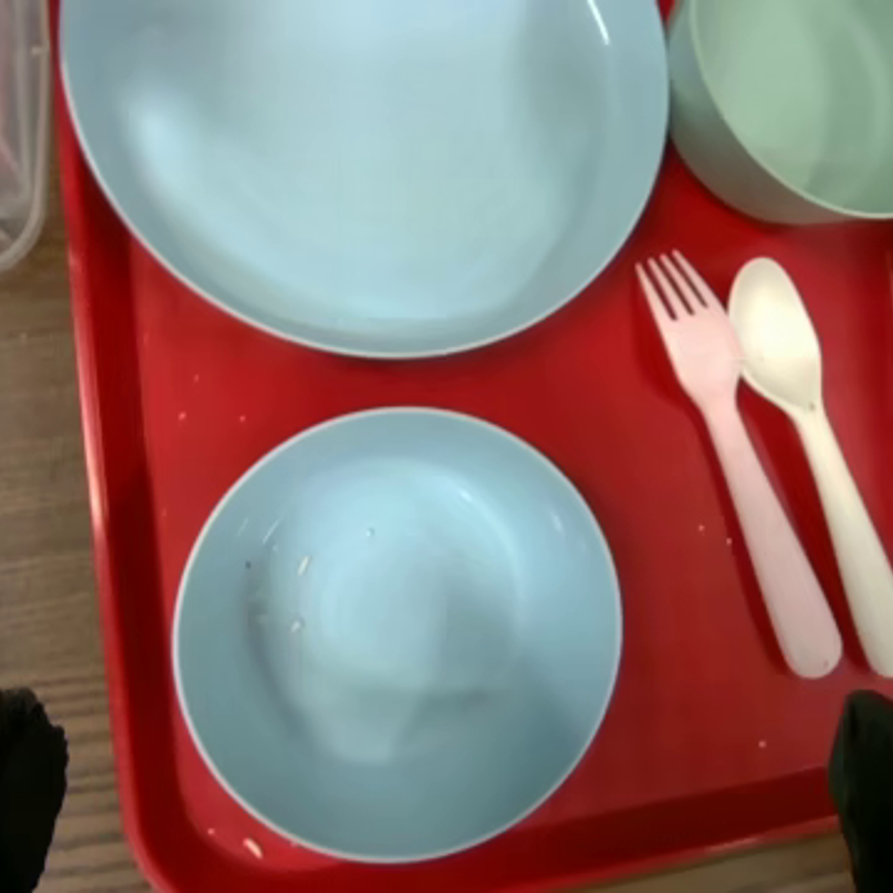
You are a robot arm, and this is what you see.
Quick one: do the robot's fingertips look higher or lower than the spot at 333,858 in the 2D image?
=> The robot's fingertips are higher in the 2D image.
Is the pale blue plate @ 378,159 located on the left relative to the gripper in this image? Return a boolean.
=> true
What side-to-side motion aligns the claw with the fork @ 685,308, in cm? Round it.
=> Approximately 8cm right.
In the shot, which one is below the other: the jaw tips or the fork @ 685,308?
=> The jaw tips appear below the fork @ 685,308 in the shot.
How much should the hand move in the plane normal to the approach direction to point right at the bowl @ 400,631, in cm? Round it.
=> Move the gripper 1cm left and 9cm down.
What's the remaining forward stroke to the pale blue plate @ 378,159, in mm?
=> The pale blue plate @ 378,159 is 205mm ahead.
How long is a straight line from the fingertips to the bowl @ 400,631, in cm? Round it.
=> Close to 16cm.
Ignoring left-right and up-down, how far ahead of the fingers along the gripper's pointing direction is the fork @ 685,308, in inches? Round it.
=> Approx. 8in.
